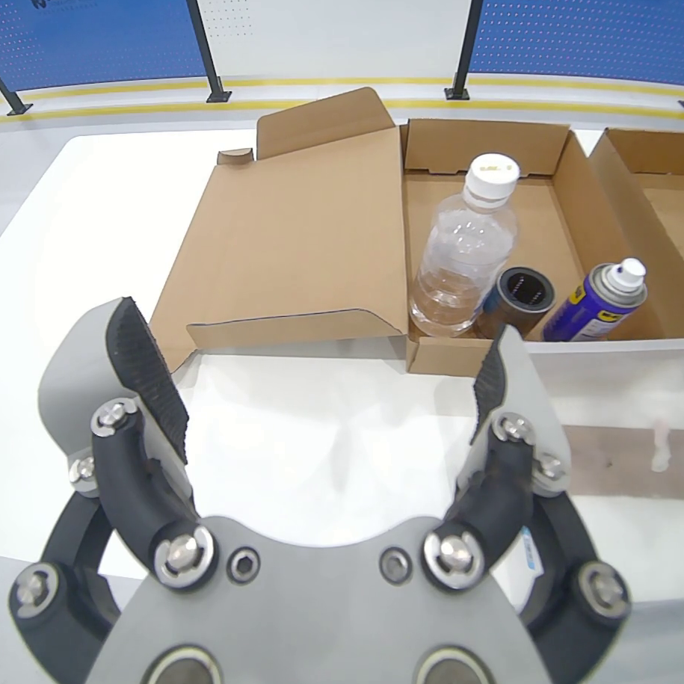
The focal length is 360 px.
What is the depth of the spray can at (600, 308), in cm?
29.3
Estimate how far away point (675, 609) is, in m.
0.236
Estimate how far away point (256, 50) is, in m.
2.032
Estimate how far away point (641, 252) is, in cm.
37.9
